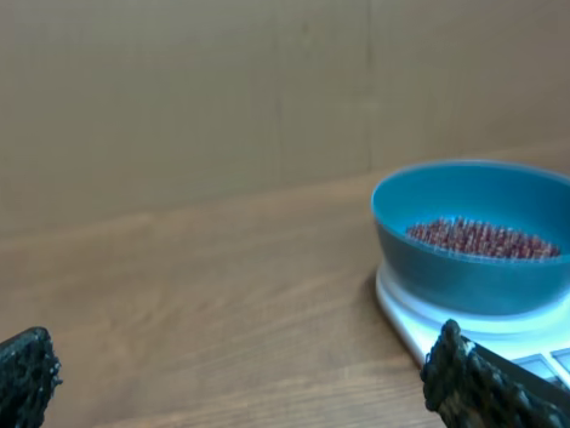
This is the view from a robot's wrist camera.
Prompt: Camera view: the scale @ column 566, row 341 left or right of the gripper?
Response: Right.

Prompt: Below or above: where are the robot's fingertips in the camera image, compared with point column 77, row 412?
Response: Above.

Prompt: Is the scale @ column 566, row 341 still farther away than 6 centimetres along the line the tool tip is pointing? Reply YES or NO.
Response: YES.

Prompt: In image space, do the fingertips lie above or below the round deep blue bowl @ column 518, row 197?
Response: Below.

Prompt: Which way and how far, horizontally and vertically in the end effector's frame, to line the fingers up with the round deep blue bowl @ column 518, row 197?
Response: Right 24.7 centimetres and down 7.4 centimetres.

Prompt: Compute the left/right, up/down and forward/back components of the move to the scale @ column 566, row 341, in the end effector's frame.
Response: Right 22.8 centimetres, down 13.5 centimetres and forward 14.0 centimetres.

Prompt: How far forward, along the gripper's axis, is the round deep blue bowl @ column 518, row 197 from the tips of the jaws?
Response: 25.7 centimetres.

